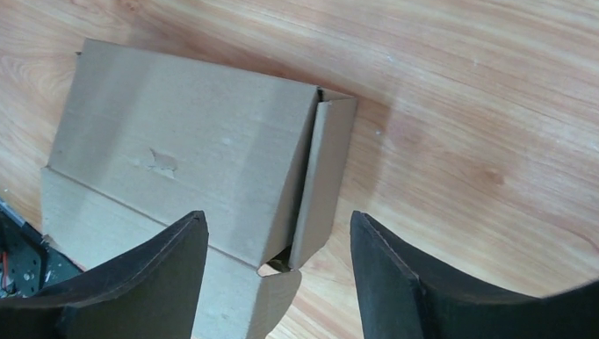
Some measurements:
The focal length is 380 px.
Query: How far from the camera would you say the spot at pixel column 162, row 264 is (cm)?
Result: 9.0 centimetres
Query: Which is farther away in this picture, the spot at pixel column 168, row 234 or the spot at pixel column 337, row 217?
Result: the spot at pixel column 337, row 217
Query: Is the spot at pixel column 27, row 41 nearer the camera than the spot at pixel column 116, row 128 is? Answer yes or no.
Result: no
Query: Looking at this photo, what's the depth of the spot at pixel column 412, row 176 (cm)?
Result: 21.4 centimetres
